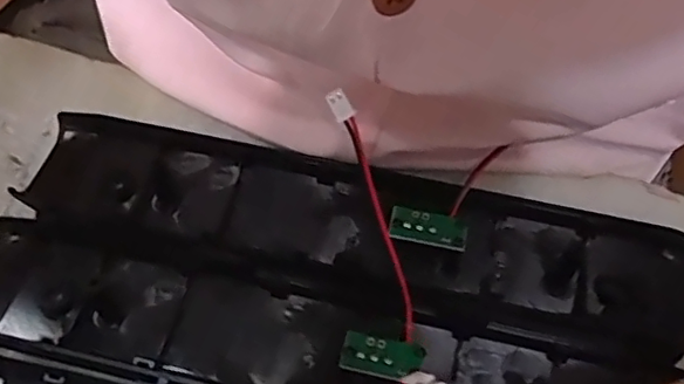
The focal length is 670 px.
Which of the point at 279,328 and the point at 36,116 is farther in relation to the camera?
the point at 36,116

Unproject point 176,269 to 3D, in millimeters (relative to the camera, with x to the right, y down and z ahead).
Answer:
(-68, 32, 275)

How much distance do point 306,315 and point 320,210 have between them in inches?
1.73

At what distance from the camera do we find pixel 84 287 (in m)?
0.272

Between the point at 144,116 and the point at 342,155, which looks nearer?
the point at 342,155

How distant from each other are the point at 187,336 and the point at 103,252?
0.052 m

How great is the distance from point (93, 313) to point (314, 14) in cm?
16.0

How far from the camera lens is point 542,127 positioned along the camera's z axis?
244mm

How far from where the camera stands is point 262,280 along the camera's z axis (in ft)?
0.890

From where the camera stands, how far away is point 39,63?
317 millimetres

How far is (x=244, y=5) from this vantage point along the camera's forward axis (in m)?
0.190

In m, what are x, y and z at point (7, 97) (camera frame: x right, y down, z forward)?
(-0.155, -0.044, 0.309)

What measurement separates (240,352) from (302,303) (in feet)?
0.101

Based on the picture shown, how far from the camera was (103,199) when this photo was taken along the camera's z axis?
11.26 inches

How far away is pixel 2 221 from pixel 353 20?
18.4 cm

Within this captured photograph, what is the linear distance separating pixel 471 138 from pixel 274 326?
0.345 ft

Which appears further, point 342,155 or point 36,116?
point 36,116

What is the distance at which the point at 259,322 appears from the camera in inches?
10.38

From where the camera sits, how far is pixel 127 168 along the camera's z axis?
29.0 centimetres

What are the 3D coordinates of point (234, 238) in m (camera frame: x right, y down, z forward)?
(-0.045, 0.019, 0.278)

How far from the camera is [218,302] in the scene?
269mm
